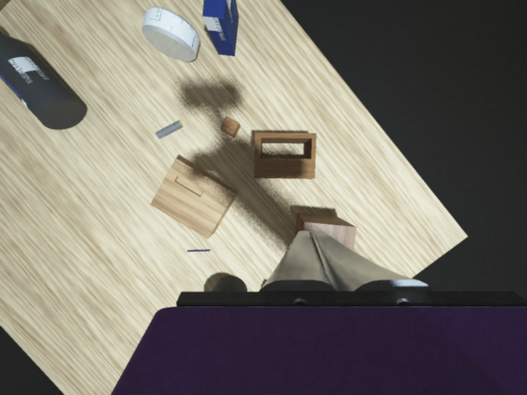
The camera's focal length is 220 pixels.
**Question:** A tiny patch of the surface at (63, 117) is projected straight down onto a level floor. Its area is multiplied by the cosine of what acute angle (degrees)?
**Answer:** 90

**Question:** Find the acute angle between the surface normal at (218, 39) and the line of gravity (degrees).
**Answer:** 90

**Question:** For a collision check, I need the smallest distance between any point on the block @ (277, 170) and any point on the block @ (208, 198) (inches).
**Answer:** 1.7

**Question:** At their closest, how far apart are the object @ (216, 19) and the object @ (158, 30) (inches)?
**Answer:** 0.9

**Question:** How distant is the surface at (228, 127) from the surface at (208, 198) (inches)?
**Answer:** 5.2

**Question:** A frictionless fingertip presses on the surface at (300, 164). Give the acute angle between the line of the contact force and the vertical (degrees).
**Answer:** 0

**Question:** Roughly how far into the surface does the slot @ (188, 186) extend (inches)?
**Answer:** 0.3

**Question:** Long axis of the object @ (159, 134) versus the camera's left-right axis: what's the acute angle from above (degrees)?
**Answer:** 26

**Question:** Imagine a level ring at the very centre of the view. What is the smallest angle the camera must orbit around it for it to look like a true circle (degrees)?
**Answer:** 5

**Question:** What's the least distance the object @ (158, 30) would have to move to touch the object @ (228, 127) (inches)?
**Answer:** 4.4

